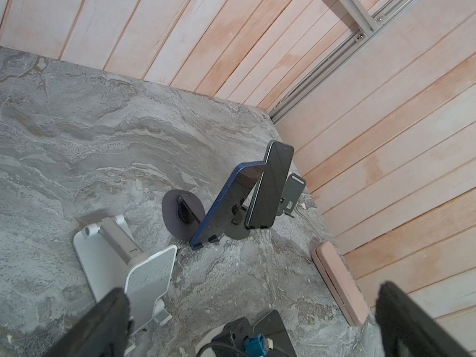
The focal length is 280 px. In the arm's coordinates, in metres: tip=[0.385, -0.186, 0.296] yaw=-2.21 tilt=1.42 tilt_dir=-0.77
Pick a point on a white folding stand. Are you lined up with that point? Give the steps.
White folding stand: at (116, 264)
Where the gripper would land if lowered vertically: below the image
Offset right in the image ≈ 0.021 m
Offset up in the image ≈ 0.139 m
Image right, in the arm's axes = (cos(yaw), sin(yaw)) = (cos(-2.21), sin(-2.21)) = (-0.597, -0.803)
Image up, in the arm's axes = (-sin(yaw), cos(yaw)) = (0.803, -0.597)
Move = offset right * image right + offset up * image up = 0.021 * (-0.597, -0.803) + 0.139 * (0.803, -0.597) = (0.099, -0.100) m
New position = tip + move = (0.385, -0.186) + (0.099, -0.100) = (0.484, -0.286) m
Distance to move = sqrt(0.099^2 + (-0.100)^2) = 0.141 m
Lined up (within 0.02 m)? 0.141 >= 0.02, so no
